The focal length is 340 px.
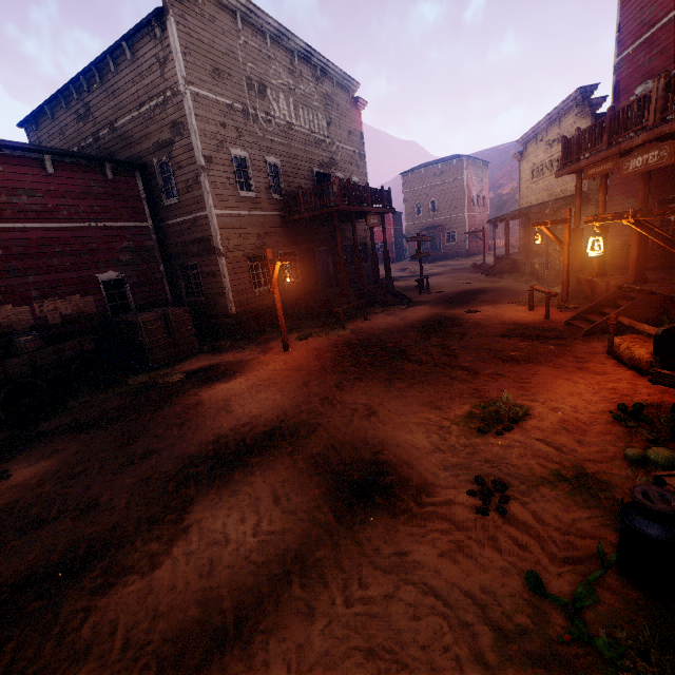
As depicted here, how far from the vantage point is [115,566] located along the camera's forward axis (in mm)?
3805

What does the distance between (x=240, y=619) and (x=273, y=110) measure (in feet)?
57.6

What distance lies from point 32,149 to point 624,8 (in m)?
21.8

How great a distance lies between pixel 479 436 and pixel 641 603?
260cm

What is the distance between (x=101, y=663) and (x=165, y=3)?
52.1 ft

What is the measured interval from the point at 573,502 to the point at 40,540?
6.56 m

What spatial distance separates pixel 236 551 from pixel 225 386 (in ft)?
18.3

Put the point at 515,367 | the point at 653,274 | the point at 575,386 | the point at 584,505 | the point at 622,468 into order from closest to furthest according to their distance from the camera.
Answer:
1. the point at 584,505
2. the point at 622,468
3. the point at 575,386
4. the point at 515,367
5. the point at 653,274

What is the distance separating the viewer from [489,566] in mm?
3217

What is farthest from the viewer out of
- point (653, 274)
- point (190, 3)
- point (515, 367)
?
point (190, 3)

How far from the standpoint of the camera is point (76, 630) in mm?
3156

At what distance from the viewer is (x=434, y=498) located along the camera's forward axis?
4121 mm

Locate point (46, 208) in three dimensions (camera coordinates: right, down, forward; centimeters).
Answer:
(-907, -403, 1053)

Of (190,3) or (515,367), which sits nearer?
(515,367)

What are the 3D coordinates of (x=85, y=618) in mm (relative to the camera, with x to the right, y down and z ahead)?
(-2427, 2712, 3256)

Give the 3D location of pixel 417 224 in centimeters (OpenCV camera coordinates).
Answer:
(1020, -1452, 4322)

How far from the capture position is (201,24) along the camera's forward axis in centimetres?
1184

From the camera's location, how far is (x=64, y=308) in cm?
1095

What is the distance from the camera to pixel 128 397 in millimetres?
9172

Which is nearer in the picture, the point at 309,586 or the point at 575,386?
the point at 309,586

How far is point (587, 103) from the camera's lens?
15.4 meters

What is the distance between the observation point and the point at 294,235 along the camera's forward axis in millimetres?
16469

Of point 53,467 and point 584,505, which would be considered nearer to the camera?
point 584,505
